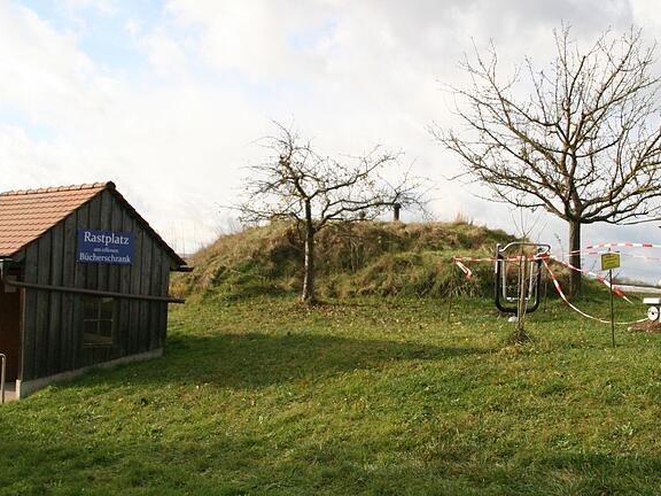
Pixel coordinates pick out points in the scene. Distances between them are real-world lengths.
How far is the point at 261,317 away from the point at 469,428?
10.8m

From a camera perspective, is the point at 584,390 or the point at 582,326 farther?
the point at 582,326

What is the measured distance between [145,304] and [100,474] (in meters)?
7.02

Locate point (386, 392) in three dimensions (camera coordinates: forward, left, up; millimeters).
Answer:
(8866, -718, -1856)

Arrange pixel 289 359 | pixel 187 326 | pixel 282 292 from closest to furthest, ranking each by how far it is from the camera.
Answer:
pixel 289 359 < pixel 187 326 < pixel 282 292

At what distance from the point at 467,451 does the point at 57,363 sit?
832 cm

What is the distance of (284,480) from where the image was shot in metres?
6.40

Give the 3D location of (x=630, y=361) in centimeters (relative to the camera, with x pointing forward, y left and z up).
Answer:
(895, -394, -148)

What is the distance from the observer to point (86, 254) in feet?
41.9

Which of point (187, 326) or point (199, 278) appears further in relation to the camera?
point (199, 278)

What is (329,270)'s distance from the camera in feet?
72.0

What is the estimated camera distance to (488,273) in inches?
765

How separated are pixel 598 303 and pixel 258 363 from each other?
32.8ft

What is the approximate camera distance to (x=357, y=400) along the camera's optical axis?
28.7 ft

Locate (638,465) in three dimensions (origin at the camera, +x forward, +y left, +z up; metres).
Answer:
(5.71, -2.58, -1.82)

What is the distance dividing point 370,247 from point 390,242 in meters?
0.92

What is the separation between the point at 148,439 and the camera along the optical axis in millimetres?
8433

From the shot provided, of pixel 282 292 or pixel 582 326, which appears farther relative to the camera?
pixel 282 292

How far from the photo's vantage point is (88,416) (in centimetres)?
980

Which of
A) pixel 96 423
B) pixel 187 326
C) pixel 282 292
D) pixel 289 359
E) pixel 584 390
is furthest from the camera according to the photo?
pixel 282 292

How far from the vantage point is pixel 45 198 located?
45.4 ft

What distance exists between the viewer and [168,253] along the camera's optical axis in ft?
47.4

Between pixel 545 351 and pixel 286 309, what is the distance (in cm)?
922
